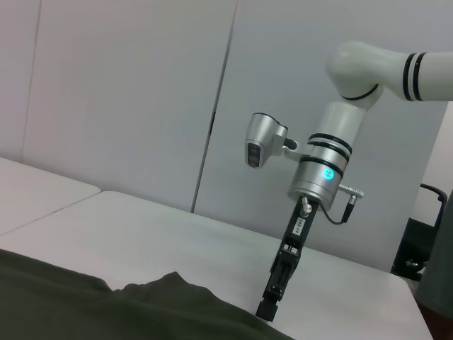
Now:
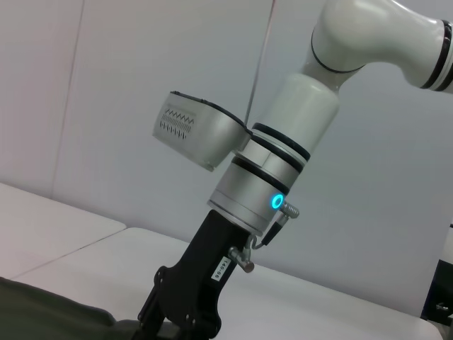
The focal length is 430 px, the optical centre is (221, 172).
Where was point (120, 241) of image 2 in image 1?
[95, 205]
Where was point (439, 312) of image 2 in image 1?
[409, 267]
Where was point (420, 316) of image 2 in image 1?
[390, 271]
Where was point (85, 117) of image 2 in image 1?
[53, 77]
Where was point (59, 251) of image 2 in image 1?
[31, 216]
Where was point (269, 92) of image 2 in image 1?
[244, 50]
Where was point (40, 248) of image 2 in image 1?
[11, 212]
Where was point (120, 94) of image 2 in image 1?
[89, 53]
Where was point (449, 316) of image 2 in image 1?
[418, 272]
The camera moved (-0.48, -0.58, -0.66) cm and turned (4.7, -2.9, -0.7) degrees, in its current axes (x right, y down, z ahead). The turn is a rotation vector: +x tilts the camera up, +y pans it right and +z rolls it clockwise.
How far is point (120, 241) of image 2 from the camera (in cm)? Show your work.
Match in image 1: (95, 205)
Lens distortion: small
Corrected for the turn = (95, 205) rotated by (-4.7, 2.9, 0.7) degrees = (117, 239)
Shift in x = 117 - 120 = -3 px, too small to triangulate
Estimated depth ≈ 77.7 cm
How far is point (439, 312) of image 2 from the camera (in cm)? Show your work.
Match in image 1: (409, 267)
Lens distortion: small
Corrected for the turn = (409, 267) rotated by (-4.7, 2.9, 0.7) degrees = (439, 310)
Shift in y = 310 - 312 = -2 px, too small to triangulate
Estimated depth ≈ 196.5 cm
